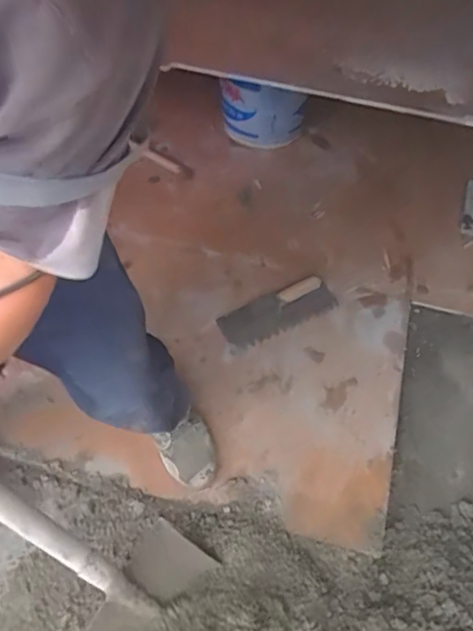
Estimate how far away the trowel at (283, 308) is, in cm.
123.1
